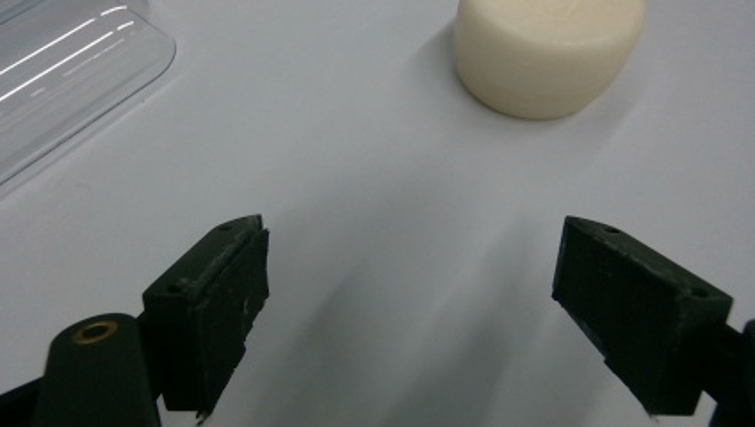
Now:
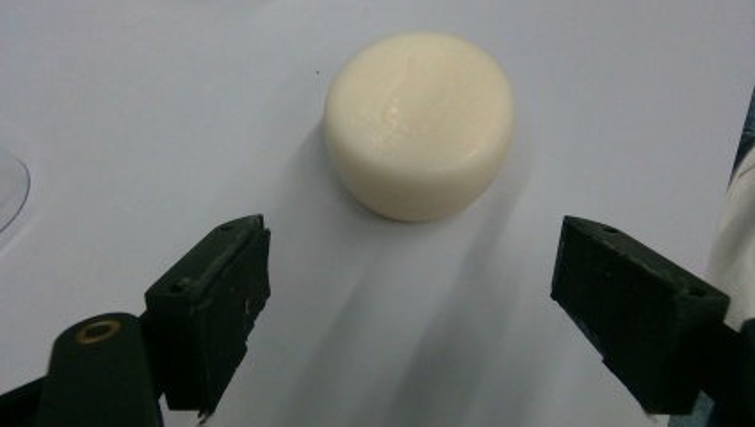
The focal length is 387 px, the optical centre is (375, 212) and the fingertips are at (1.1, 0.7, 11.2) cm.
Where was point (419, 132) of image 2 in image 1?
[557, 14]
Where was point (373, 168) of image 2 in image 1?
[504, 35]
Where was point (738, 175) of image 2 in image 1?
out of view
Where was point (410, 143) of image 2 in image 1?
[546, 22]
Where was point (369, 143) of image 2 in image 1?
[507, 17]
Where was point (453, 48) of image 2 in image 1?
out of view
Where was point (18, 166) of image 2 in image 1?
[167, 39]
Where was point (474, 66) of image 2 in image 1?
out of view
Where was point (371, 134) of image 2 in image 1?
[510, 11]
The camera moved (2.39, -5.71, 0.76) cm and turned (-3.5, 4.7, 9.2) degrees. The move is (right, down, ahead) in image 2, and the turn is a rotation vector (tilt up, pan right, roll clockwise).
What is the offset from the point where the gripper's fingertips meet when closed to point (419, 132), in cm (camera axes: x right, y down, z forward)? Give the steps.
Same point in image 1: (557, 14)
Lens distortion: small
Without the rotation = (557, 14) rotated by (3.5, -4.7, -9.2) degrees = (490, -34)
Parallax in y = -34 - 132 = -166 px
Pixels from centre = -34 - 212 = -246 px
Depth = (focal length * move down - pixels from centre * move ahead) / parallax = (387 * (-5.71) - (-246) * 0.76) / (-166) = (-2209.77 - (-186.96)) / (-166) = -2022.81 / (-166) = 12.2 cm
Right of the camera = (x - centre x) * depth / focal length = (419 - 375) * 12.2 / 387 = 1.4 cm
Down from the camera = (y - centre y) * depth / focal length = (132 - 212) * 12.2 / 387 = -2.5 cm
Offset = (right, down, depth) - fingertips = (1.4, -2.5, 12.2) - (1.1, 0.7, 11.2) = (0.3, -3.2, 1.0) cm
Would the fingertips close on that exact spot? no
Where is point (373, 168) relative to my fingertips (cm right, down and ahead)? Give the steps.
Same point in image 1: (504, 35)
Lens distortion: small
Without the rotation = (504, 35) rotated by (3.5, -4.7, -9.2) degrees = (441, -7)
Parallax in y = -7 - 168 = -175 px
Pixels from centre = -7 - 212 = -219 px
Depth = (focal length * move down - pixels from centre * move ahead) / parallax = (387 * (-5.71) - (-219) * 0.76) / (-175) = (-2209.77 - (-166.44)) / (-175) = -2043.33 / (-175) = 11.7 cm
Right of the camera = (x - centre x) * depth / focal length = (373 - 375) * 11.7 / 387 = -0.1 cm
Down from the camera = (y - centre y) * depth / focal length = (168 - 212) * 11.7 / 387 = -1.3 cm
Offset = (right, down, depth) - fingertips = (-0.1, -1.3, 11.7) - (1.1, 0.7, 11.2) = (-1.2, -2.0, 0.5) cm
Would the fingertips close on that exact spot? maybe
